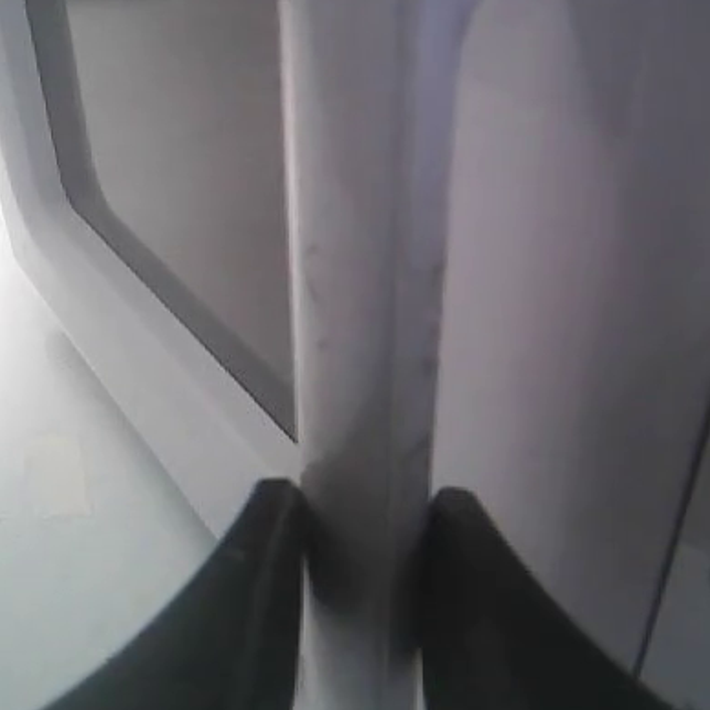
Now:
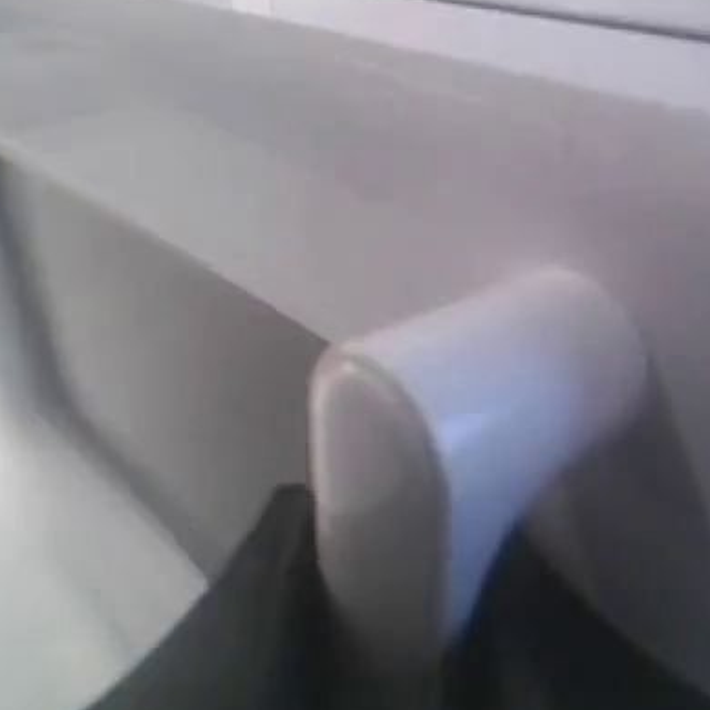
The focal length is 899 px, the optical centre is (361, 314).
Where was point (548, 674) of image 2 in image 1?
on the gripper
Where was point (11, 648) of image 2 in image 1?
[55, 468]
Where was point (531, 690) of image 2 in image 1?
on the gripper
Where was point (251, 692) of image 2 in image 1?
on the gripper
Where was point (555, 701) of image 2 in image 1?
on the gripper
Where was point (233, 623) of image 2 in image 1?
on the gripper
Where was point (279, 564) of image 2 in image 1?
on the gripper
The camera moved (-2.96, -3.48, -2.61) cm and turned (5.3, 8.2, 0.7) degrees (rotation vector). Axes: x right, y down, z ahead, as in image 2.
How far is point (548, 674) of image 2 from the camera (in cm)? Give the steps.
Match in image 1: it moves with the camera, so can't triangulate
Depth by eye ≈ 7.0 cm
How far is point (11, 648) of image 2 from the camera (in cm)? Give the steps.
Match in image 1: (55, 468)
Lens distortion: small
Corrected for the turn = (55, 468) rotated by (-5.3, -8.2, -0.7) degrees = (-103, 573)
Parallax in x = -103 − 11 = -114 px
Pixels from centre = -103 − 361 = -464 px
Depth = (focal length × move right − pixels from centre × move ahead) ÷ parallax = (899 × (-2.96) − (-464) × (-2.61)) ÷ (-114) = (-2661.04 − 1211.04) ÷ (-114) = -3872.08 ÷ (-114) = 34.0 cm
